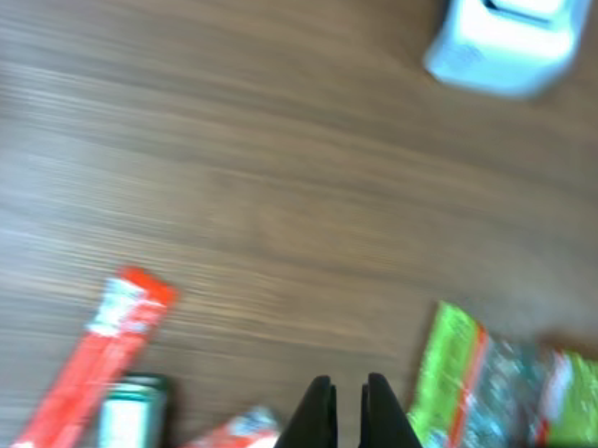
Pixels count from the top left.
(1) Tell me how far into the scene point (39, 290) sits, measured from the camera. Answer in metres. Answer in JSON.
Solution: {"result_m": 0.30}
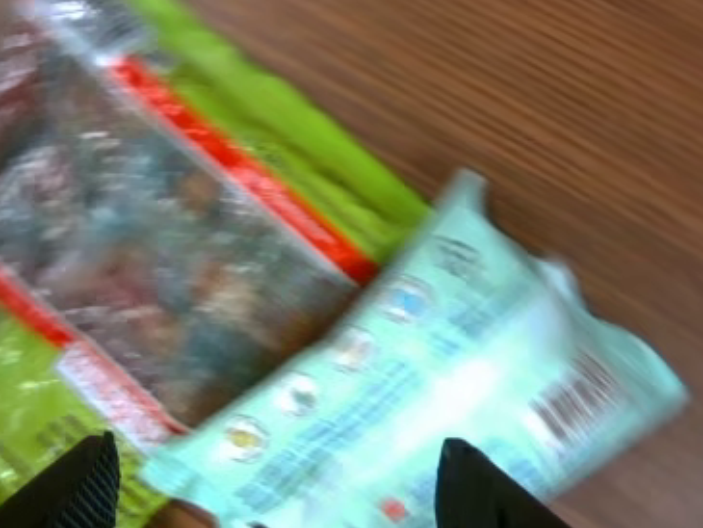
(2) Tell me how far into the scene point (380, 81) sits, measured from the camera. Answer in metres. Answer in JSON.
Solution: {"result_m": 0.19}
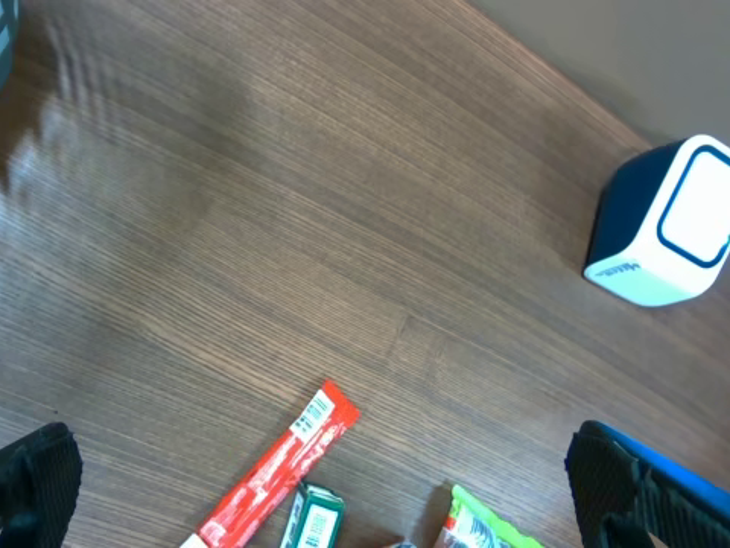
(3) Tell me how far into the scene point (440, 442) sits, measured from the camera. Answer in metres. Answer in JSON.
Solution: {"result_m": 0.37}
